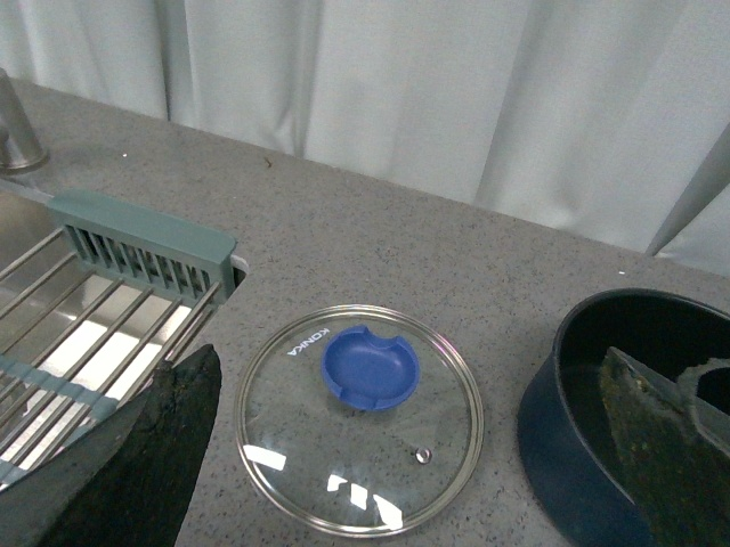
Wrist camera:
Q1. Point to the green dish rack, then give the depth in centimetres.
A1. (137, 245), 42.9 cm

